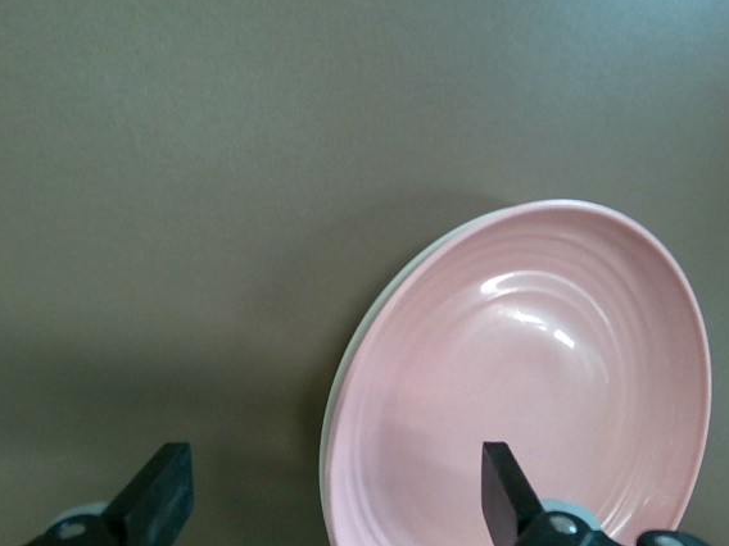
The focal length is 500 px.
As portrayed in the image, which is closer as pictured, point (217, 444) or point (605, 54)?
point (217, 444)

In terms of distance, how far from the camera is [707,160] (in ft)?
0.864

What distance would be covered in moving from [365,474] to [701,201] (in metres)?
0.227

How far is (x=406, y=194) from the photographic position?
20.8cm

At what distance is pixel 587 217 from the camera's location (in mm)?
201

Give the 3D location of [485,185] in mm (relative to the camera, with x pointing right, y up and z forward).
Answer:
(54, 39, 220)

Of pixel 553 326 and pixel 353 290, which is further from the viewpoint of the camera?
pixel 553 326

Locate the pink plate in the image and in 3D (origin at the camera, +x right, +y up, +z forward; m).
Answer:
[519, 388], at (0.070, -0.053, 0.225)

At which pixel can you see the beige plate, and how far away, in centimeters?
(327,440), 18.5 centimeters

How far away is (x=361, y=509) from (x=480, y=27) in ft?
0.683

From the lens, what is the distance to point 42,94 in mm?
164

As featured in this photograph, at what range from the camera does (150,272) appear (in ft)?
0.587

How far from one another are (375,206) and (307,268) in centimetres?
3.8

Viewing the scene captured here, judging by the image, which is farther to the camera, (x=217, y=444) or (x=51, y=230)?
(x=217, y=444)

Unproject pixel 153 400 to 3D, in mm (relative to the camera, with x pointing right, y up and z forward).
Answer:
(-77, -47, 182)

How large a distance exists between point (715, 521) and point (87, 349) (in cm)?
34.2

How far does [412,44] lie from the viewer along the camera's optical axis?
20.4cm

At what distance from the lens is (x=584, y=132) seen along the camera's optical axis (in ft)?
0.773

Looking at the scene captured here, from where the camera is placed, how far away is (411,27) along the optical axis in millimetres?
203
